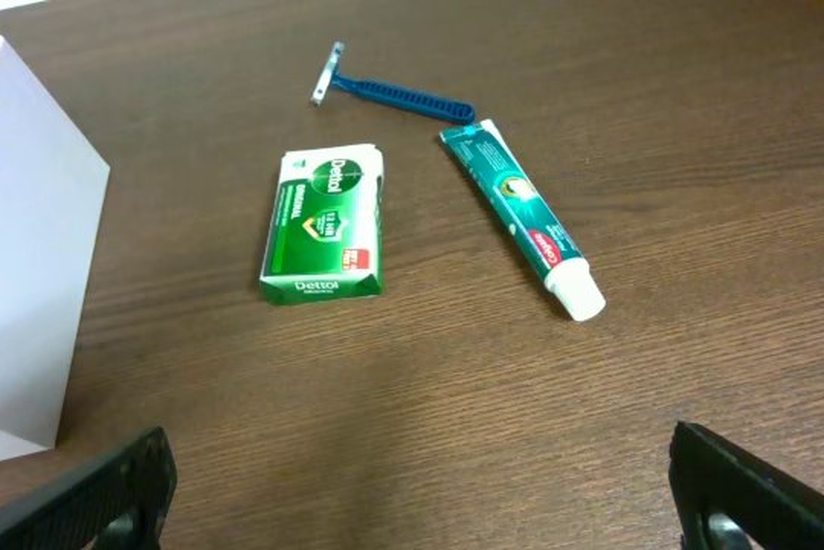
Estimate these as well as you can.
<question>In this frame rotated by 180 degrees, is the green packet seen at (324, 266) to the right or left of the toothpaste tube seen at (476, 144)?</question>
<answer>right</answer>
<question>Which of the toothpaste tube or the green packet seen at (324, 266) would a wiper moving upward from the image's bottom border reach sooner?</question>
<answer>the green packet</answer>
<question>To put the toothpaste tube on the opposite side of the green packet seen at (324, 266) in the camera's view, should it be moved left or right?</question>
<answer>left</answer>
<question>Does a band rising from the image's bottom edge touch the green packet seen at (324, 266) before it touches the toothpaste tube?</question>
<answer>yes</answer>
